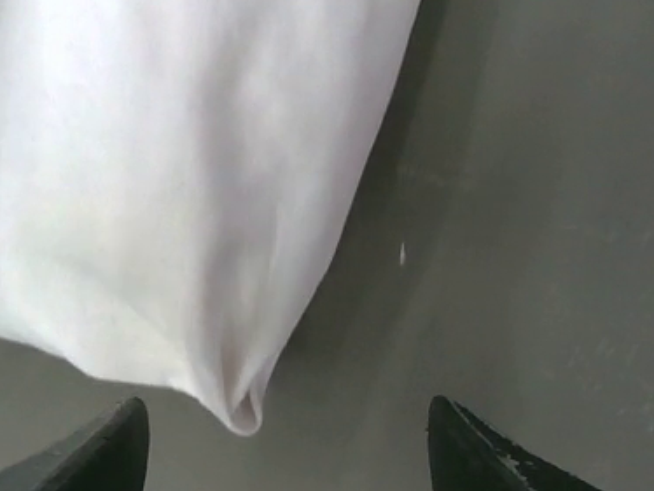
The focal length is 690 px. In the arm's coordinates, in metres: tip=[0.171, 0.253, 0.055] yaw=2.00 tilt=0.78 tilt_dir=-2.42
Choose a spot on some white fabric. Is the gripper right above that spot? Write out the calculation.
White fabric: at (81, 119)
Going straight down, the gripper lands at: (333, 370)
Offset right in the picture ≈ -0.045 m
Offset up in the picture ≈ 0.062 m
Picture right, in the arm's axes = (cos(yaw), sin(yaw)) = (cos(2.00), sin(2.00)) = (-0.416, 0.909)
Picture up, in the arm's axes = (-sin(yaw), cos(yaw)) = (-0.909, -0.416)
Move = offset right · picture right + offset up · picture up = -0.045 · (-0.416, 0.909) + 0.062 · (-0.909, -0.416) = (-0.038, -0.067) m
Target = tip + move = (0.171, 0.253) + (-0.038, -0.067) = (0.133, 0.186) m
Length of the move = √((-0.038)² + (-0.067)²) = 0.077 m
Lined up (within 0.02 m)? 0.077 ≥ 0.02, so no
